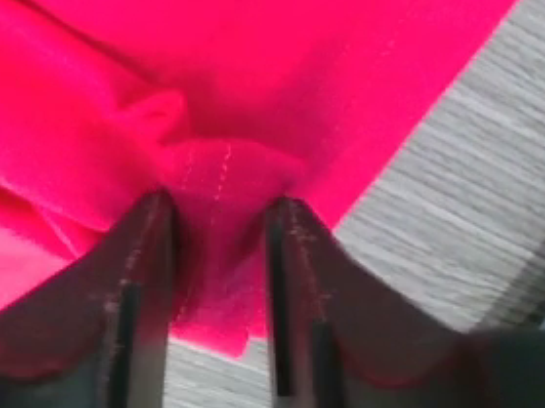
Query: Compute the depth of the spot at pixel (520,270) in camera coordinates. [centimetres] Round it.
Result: 20 cm
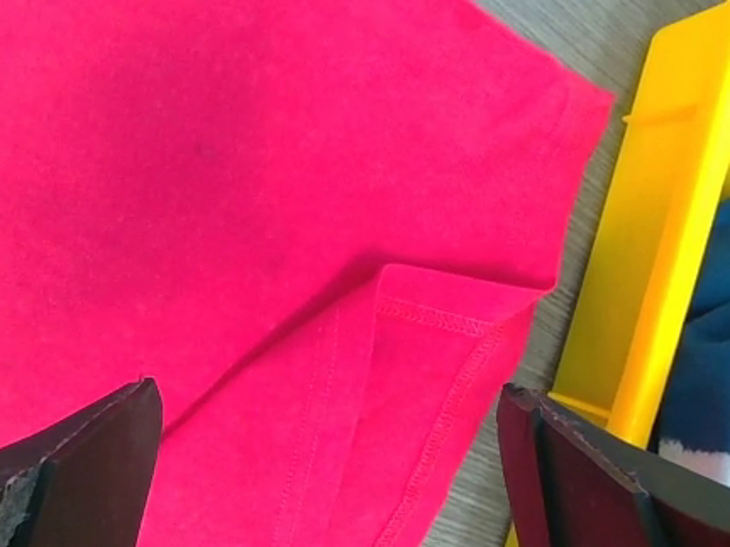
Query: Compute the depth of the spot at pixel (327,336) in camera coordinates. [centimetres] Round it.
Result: 25 cm
